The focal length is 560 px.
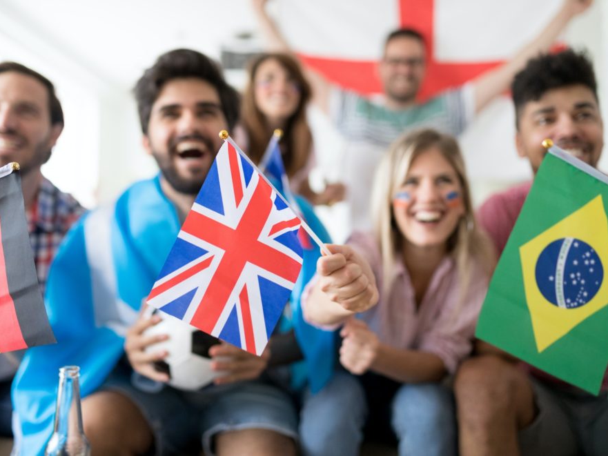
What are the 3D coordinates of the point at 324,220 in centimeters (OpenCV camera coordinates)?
(19, -7, 531)

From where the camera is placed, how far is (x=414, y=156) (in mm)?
1504

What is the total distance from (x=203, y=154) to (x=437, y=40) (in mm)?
1838

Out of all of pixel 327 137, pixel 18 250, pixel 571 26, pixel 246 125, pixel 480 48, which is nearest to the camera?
pixel 18 250

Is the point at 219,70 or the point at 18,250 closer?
the point at 18,250

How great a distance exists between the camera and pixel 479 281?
1441 millimetres

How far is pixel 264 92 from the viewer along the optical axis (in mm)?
2143

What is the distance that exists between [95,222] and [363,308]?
738mm

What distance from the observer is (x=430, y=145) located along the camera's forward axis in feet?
4.96

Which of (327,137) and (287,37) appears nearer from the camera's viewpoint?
(287,37)

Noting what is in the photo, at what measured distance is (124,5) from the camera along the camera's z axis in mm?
4385

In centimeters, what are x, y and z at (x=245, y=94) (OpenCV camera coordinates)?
(-23, -52, 218)

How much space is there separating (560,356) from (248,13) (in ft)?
13.6

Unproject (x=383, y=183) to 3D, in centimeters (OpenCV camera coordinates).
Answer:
(22, -12, 153)

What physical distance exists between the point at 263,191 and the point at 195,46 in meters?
4.84

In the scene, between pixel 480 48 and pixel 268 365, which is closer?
pixel 268 365

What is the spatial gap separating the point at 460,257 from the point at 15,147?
1199 mm

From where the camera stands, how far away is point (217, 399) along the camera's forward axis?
4.37ft

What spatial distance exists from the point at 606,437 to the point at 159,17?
4469 mm

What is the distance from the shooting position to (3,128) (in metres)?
1.43

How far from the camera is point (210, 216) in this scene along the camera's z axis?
93 centimetres

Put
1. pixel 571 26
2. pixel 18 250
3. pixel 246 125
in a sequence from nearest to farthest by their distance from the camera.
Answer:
pixel 18 250 < pixel 246 125 < pixel 571 26

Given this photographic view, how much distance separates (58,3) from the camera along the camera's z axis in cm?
434
